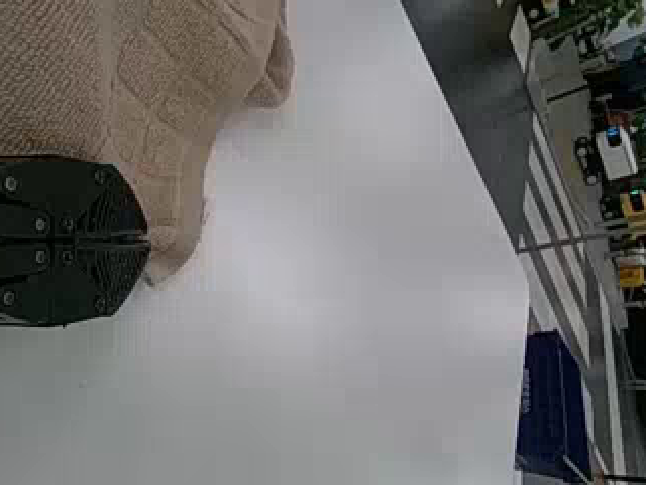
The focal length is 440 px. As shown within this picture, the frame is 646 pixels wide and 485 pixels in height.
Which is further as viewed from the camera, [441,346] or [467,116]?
[467,116]

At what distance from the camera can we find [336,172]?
1.149ft

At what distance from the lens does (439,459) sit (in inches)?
15.25

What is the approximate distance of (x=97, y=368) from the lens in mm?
183

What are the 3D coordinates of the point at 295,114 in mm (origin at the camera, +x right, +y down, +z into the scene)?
(-21, -96, 325)

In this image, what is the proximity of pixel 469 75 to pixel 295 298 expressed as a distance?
3833 mm

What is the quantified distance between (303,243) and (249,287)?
6.1 centimetres

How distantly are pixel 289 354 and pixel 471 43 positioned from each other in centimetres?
429.2

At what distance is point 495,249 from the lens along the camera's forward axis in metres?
0.60

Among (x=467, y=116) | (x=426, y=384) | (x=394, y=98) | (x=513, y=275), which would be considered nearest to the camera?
(x=426, y=384)

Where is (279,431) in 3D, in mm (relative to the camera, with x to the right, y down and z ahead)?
(-26, 110, 254)

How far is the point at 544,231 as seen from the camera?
4.38 m

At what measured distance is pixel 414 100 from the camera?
49.0 cm

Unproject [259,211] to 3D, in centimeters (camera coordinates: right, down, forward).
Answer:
(-4.1, -2.0, 27.7)

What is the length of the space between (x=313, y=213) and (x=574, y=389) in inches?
85.82

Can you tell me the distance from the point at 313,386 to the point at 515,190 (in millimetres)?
4097

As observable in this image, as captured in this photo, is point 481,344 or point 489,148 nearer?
point 481,344

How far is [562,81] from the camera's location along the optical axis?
21.441 feet

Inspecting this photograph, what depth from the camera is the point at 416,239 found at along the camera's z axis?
1.417ft

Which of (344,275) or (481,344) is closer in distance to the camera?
(344,275)

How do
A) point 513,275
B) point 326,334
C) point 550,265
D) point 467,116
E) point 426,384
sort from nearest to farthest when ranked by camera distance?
1. point 326,334
2. point 426,384
3. point 513,275
4. point 467,116
5. point 550,265

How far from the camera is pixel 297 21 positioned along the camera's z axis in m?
0.35

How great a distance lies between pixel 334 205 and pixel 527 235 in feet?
13.21
